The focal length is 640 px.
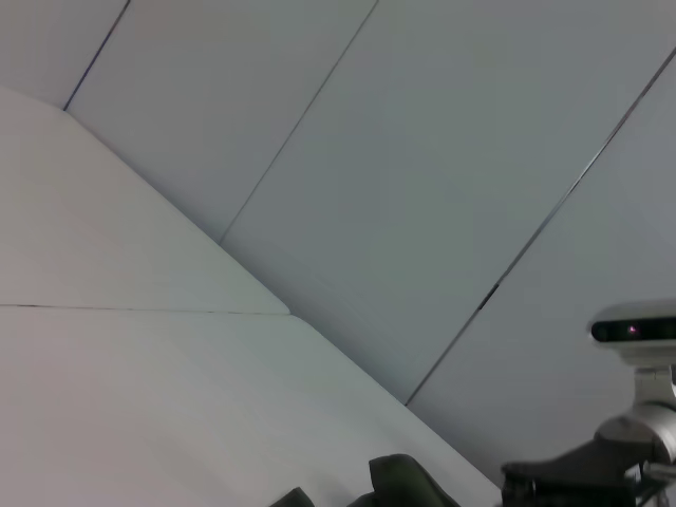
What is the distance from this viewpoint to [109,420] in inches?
17.06

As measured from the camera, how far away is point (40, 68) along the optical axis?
3.501 ft

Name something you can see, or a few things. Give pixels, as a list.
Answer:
- shirt [407,481]

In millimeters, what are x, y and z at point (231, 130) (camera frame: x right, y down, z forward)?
(-160, -206, 1040)

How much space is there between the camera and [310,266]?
976 mm

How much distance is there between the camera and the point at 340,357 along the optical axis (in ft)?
2.871

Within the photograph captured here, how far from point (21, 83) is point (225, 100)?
331mm

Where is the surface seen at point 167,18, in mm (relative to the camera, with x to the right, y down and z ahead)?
(-276, -405, 1097)

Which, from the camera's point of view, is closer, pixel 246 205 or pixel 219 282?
pixel 219 282

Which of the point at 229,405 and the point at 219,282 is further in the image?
the point at 219,282

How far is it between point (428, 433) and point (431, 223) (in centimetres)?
28.7

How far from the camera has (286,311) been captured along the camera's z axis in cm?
91.9

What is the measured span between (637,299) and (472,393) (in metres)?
0.240

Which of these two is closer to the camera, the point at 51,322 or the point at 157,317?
the point at 51,322

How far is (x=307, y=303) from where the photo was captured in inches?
38.27

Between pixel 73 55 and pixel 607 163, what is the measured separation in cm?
86.4

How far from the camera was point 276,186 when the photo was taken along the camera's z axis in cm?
100.5

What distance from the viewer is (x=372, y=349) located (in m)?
0.930
